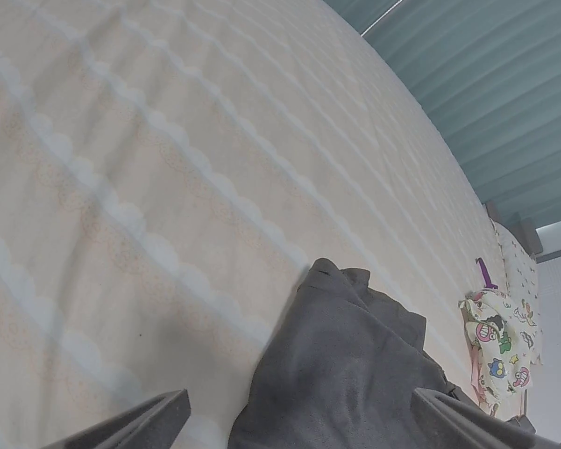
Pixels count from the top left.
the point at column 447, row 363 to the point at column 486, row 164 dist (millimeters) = 1536
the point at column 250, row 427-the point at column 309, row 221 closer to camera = point at column 250, row 427
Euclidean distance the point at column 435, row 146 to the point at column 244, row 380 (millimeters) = 972
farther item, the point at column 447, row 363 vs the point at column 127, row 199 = point at column 447, row 363
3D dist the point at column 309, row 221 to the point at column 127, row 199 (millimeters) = 158
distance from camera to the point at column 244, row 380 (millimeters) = 138
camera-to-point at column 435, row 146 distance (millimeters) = 796
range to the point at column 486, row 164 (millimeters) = 1248
